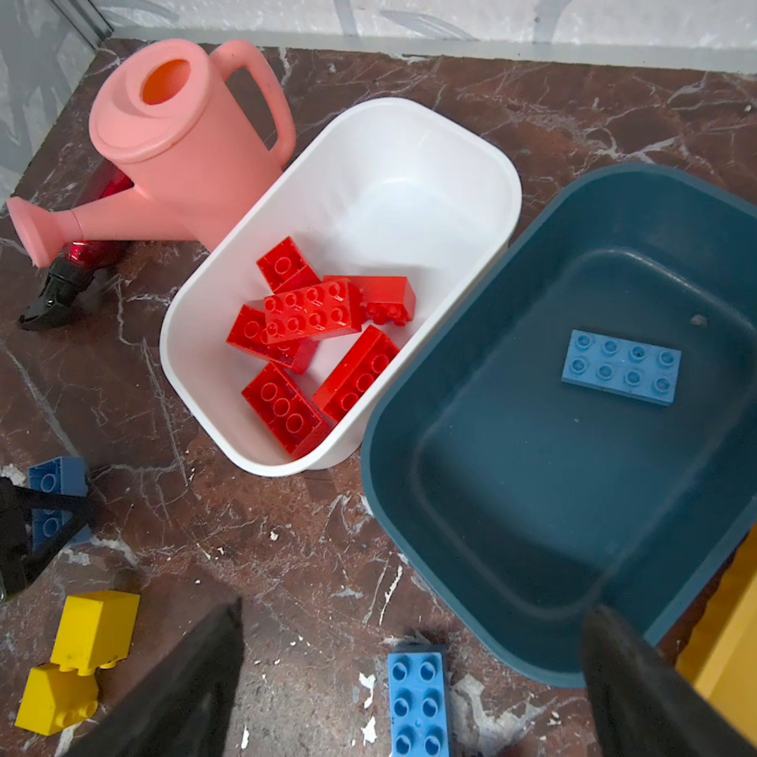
Carrying the blue studded rectangular brick located at x=633, y=369 to the yellow brick located at x=99, y=616 means a horizontal move to the left in the frame.
Judged by distance to the camera, the blue lego located at x=415, y=668 versus the white container located at x=398, y=198 is closer.
Measured against the yellow brick located at x=99, y=616, the blue lego located at x=415, y=668 falls to the right in the image.
Moving the blue studded rectangular brick located at x=633, y=369 over to the white container located at x=398, y=198 requires a horizontal shift in the frame to the left.
Vertical direction in the photo, the white container located at x=398, y=198 to the blue studded rectangular brick located at x=633, y=369: down.
